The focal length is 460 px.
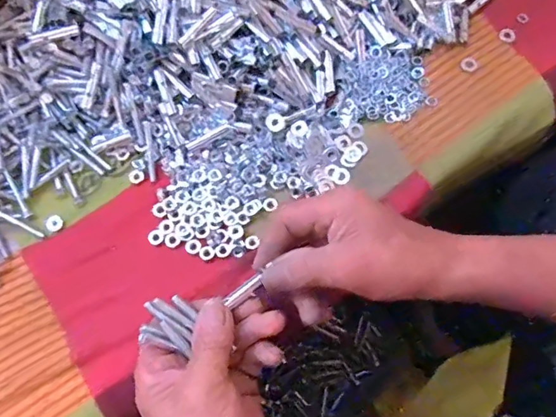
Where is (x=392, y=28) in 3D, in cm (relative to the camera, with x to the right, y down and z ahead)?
(12.0, -18.9, 48.5)

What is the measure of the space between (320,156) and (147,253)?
18.9 centimetres

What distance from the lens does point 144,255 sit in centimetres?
42.8

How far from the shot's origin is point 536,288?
0.316m

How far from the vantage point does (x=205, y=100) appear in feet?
1.448

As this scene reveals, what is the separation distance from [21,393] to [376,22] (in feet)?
1.661

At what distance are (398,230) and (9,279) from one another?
0.354 m

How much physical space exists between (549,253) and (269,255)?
19.6cm

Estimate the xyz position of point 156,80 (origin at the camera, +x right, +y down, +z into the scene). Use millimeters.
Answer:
(-113, -119, 429)

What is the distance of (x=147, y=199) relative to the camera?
442mm

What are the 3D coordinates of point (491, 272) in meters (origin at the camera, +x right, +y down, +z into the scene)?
(0.150, 0.045, 0.325)

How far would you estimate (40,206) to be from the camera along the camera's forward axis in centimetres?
44.2

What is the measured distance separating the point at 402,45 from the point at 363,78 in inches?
2.15

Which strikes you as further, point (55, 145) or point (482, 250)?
point (55, 145)

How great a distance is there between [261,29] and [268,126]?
0.094 metres

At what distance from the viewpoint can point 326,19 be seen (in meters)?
0.462

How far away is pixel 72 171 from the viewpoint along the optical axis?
44.9 centimetres

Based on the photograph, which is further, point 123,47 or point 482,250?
point 123,47

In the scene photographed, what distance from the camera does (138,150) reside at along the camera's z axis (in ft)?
1.463

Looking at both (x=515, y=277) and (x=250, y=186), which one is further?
(x=250, y=186)

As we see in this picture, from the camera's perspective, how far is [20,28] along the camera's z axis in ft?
1.487
